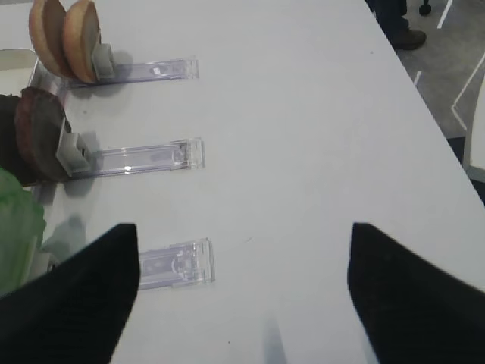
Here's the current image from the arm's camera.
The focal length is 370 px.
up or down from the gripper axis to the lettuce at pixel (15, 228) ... Down.
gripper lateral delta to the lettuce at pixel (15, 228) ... Left by 0.15 metres.
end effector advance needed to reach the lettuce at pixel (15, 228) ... 0.11 metres.
